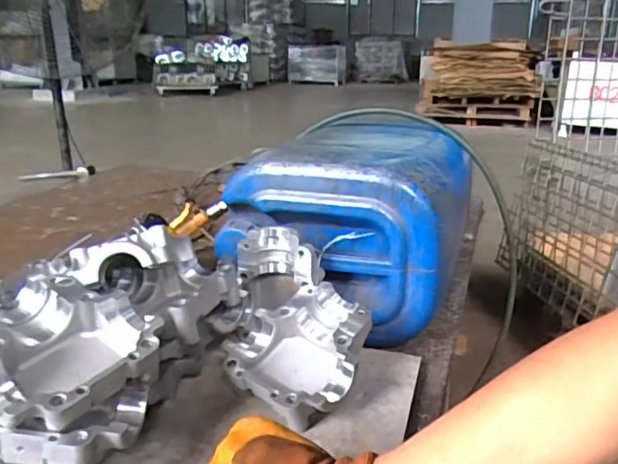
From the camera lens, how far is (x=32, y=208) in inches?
48.96

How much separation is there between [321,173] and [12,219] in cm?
80.6

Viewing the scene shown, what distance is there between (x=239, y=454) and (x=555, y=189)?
134.1 centimetres

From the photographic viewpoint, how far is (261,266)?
0.671 meters

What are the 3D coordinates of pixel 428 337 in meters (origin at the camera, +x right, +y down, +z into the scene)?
(0.159, 0.139, 0.724)

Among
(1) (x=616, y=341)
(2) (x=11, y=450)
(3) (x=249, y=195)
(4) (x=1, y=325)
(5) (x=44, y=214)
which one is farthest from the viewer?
(5) (x=44, y=214)

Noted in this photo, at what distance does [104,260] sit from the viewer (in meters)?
0.527

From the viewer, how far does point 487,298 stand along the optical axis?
1893 millimetres

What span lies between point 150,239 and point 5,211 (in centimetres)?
79.6

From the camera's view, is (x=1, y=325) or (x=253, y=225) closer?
(x=1, y=325)

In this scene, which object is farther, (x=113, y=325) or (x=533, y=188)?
(x=533, y=188)

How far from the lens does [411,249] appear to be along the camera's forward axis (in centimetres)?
63.9

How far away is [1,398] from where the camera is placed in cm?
43.1

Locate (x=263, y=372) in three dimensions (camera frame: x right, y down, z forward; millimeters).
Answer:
(-48, 146, 581)

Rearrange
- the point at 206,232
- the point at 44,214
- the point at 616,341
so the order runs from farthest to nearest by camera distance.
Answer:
the point at 44,214 → the point at 206,232 → the point at 616,341

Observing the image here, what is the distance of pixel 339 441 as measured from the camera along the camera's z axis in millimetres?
526

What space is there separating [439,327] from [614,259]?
695mm

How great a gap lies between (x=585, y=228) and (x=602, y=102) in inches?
22.28

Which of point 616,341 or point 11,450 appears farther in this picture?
point 11,450

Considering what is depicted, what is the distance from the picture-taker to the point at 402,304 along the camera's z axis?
659 mm

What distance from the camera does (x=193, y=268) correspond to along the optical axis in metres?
0.636

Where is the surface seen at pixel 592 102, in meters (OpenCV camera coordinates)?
(0.865, -0.394, 1.644)

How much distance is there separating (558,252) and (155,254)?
3.928 feet
